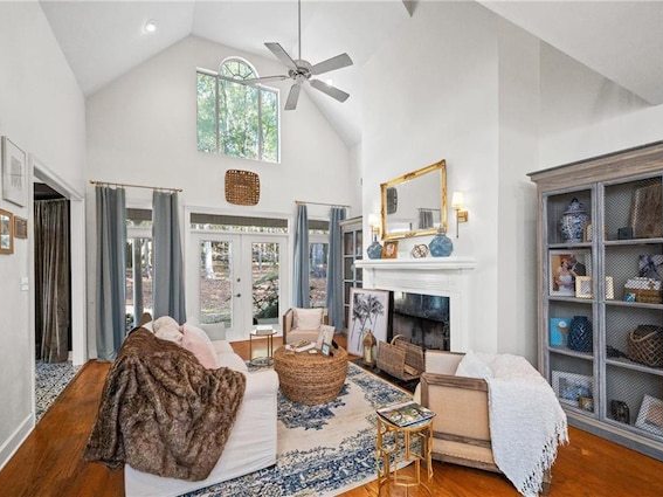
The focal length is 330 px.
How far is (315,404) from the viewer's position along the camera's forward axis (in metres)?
2.95

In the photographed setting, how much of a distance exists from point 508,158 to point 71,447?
14.2 feet

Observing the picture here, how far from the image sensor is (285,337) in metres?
4.32

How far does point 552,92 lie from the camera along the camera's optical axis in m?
3.27

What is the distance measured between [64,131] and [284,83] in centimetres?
360

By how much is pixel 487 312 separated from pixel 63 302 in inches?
202

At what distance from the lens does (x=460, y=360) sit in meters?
2.52

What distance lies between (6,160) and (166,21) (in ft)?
10.1

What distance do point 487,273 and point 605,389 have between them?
1.19 m

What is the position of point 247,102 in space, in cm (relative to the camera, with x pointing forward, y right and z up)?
(564, -148, 256)

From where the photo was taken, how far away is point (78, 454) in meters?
2.24

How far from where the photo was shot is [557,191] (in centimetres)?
282

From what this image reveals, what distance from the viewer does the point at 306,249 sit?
5818mm

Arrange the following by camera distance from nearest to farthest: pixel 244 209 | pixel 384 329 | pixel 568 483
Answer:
1. pixel 568 483
2. pixel 384 329
3. pixel 244 209

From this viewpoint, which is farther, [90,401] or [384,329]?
[384,329]

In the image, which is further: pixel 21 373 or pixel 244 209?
pixel 244 209

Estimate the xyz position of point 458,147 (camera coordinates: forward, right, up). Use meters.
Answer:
(3.47, 1.32, 1.05)

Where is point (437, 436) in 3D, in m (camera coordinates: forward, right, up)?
(2.16, 0.69, -1.23)

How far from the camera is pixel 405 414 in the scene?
186cm

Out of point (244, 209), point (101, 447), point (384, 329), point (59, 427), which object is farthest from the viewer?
point (244, 209)

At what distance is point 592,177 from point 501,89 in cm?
113

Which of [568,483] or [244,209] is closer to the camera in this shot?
[568,483]

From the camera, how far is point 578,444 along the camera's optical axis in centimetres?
248
